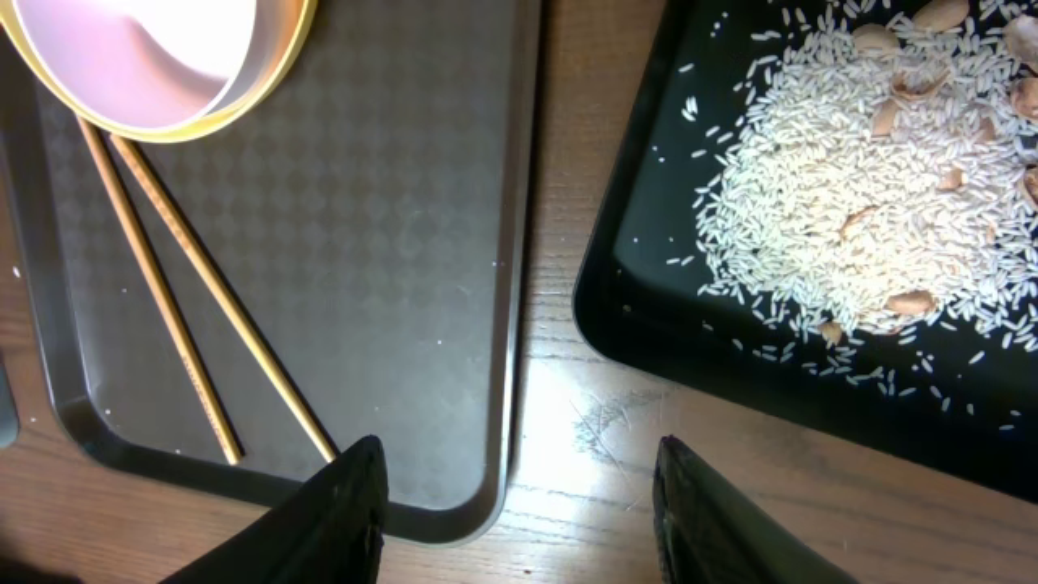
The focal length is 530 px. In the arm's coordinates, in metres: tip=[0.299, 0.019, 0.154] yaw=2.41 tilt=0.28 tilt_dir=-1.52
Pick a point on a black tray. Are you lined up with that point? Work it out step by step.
Black tray: pixel (649, 309)
Where the gripper would land: (577, 306)
Offset right in the image ~ 0.031 m
Offset up in the image ~ -0.010 m
Image right, in the arm's axes = (cos(yaw), sin(yaw)) = (cos(2.41), sin(2.41)) = (-0.744, 0.668)
Image up, in the arm's axes = (-sin(yaw), cos(yaw)) = (-0.668, -0.744)
Move = offset right * image right + offset up * image up = 0.031 * (-0.744, 0.668) + (-0.010) * (-0.668, -0.744) = (-0.016, 0.028) m
New position = tip + move = (0.299, 0.019) + (-0.016, 0.028) = (0.283, 0.047) m
Length of the move = sqrt((-0.016)**2 + 0.028**2) = 0.032 m
Lined up (within 0.02 m)? 0.032 >= 0.02, so no
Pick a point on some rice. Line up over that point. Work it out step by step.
Rice: pixel (811, 180)
Where the gripper would land: (577, 306)
Offset right in the image ~ 0.092 m
Offset up in the image ~ 0.050 m
Image right, in the arm's axes = (cos(yaw), sin(yaw)) = (cos(2.41), sin(2.41)) = (-0.744, 0.668)
Image up, in the arm's axes = (-sin(yaw), cos(yaw)) = (-0.668, -0.744)
Move = offset right * image right + offset up * image up = 0.092 * (-0.744, 0.668) + 0.050 * (-0.668, -0.744) = (-0.102, 0.024) m
New position = tip + move = (0.299, 0.019) + (-0.102, 0.024) = (0.197, 0.043) m
Length of the move = sqrt((-0.102)**2 + 0.024**2) = 0.105 m
Already lined up (within 0.02 m)? 0.105 >= 0.02, so no
